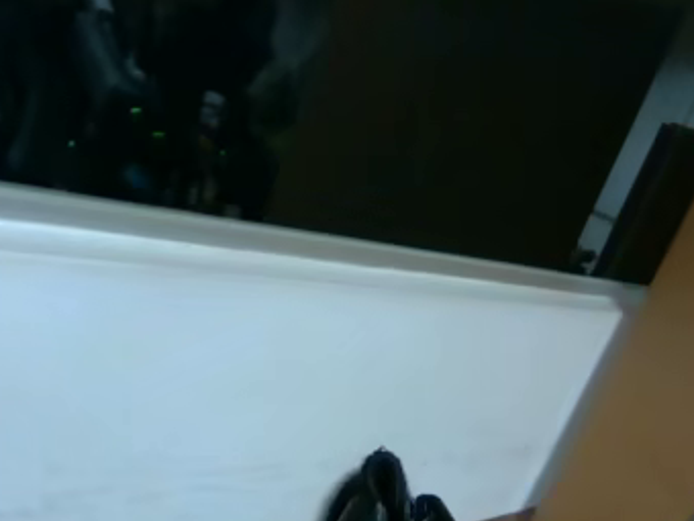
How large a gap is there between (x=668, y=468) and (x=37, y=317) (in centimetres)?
75.9

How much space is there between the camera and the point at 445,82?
2.240 ft

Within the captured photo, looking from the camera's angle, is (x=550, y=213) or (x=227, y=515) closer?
(x=227, y=515)

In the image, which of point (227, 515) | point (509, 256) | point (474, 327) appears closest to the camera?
point (227, 515)

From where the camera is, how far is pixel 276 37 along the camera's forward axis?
565 millimetres

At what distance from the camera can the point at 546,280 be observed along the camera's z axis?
78.4 cm

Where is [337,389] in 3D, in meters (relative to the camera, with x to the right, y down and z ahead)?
(-0.008, 0.125, 0.639)

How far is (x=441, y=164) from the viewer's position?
2.382 feet

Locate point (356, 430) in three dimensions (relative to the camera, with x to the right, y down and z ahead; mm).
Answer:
(10, 177, 685)

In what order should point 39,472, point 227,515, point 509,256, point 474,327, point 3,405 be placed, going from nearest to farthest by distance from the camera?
point 3,405, point 39,472, point 227,515, point 474,327, point 509,256

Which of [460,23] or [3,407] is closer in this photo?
[3,407]

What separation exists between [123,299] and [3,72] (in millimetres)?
170

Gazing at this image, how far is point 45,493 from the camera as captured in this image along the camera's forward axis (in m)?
0.510

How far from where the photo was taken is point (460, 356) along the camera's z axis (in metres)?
0.731

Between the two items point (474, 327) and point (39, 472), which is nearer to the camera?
point (39, 472)

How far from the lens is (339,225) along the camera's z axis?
0.680 metres

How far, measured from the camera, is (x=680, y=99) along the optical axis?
0.934 metres

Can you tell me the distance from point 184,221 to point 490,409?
493mm

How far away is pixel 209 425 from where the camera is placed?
1.871ft

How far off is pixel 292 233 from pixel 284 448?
0.217 meters

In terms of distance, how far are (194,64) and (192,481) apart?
35.2 centimetres

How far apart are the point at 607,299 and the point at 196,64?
23.53 inches

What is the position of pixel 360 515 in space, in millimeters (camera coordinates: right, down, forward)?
(2, 33, 83)
